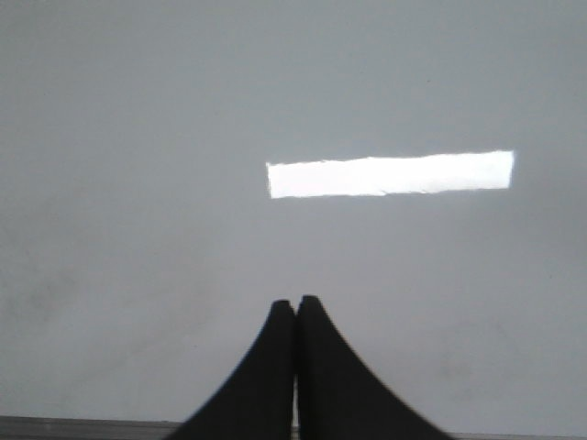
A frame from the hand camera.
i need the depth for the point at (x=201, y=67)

34.7 centimetres

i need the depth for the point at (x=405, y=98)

31.9 centimetres

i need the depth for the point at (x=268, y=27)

35.3 centimetres

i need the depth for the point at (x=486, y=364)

24.9 centimetres

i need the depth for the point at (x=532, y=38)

32.4 centimetres

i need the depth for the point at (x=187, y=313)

27.7 centimetres

